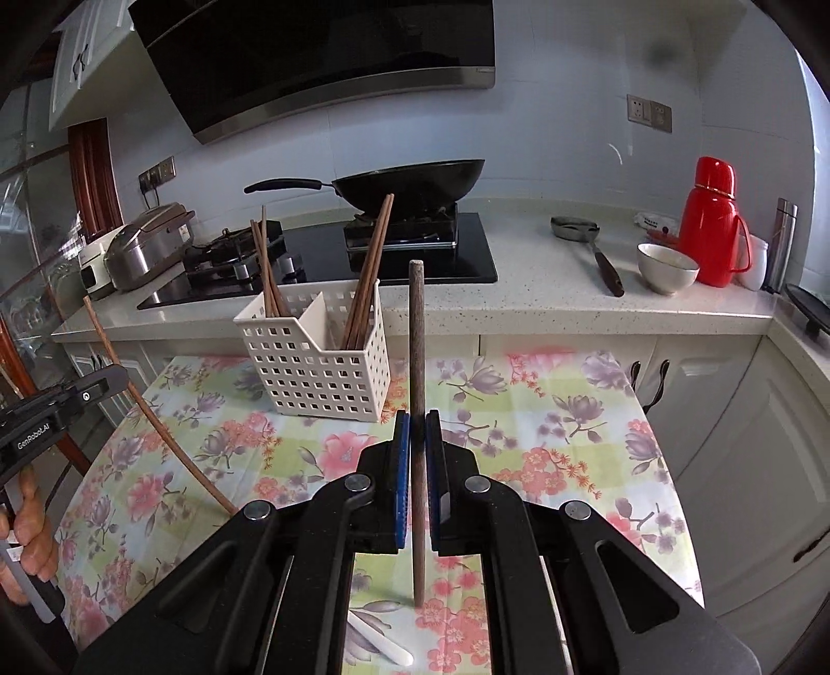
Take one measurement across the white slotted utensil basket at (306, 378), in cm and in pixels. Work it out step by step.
True size ≈ 16.0 cm
Opposite edges: (306, 283), (317, 416)
Size in pixels = √((317 − 306)² + (416 − 283)²) = 133 px
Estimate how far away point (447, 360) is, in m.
0.45
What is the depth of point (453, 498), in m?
0.07
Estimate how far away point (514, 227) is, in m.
0.69
